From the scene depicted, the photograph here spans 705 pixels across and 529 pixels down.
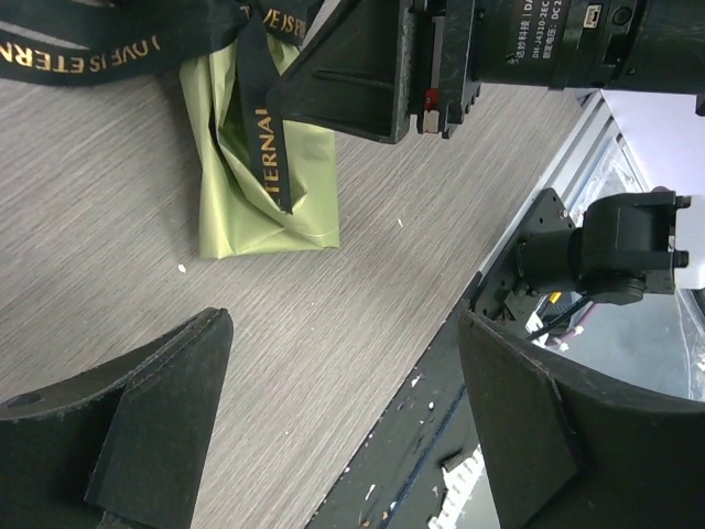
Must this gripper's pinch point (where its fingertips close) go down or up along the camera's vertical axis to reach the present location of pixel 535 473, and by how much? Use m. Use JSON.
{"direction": "down", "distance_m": 0.024}

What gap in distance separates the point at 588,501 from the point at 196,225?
264mm

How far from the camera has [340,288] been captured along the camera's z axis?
13.41 inches

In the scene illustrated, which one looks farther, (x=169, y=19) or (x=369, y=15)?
(x=169, y=19)

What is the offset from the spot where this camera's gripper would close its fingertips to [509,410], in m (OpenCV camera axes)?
(0.041, 0.016, -0.046)

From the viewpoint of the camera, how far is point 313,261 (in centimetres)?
32.9

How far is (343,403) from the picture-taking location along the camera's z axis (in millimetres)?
332

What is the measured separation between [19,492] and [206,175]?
0.21 meters

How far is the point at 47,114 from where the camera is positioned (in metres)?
0.24

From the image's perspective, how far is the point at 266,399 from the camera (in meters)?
0.30

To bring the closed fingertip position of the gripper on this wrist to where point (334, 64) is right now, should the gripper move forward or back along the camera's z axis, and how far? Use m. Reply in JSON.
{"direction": "forward", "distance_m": 0.050}

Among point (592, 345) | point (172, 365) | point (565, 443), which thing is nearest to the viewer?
point (565, 443)

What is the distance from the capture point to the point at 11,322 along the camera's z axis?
0.743ft

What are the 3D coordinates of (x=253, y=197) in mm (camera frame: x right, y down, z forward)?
(-60, -42, 263)

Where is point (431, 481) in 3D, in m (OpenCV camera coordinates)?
(0.067, 0.184, 0.369)

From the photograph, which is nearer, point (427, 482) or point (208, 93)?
point (208, 93)

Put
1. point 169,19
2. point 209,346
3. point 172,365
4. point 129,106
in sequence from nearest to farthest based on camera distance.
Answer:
1. point 172,365
2. point 209,346
3. point 169,19
4. point 129,106

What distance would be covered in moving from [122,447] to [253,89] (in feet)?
0.67

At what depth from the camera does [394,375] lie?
362 mm

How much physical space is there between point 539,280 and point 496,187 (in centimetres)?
10.6

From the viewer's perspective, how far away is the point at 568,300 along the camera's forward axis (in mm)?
502

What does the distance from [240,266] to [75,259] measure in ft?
0.32

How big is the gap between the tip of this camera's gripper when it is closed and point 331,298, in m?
0.19

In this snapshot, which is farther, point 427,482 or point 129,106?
point 427,482

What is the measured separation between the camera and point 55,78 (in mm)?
246

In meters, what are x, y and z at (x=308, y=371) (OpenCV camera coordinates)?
(-0.033, 0.077, 0.319)

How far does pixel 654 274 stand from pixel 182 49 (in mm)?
362
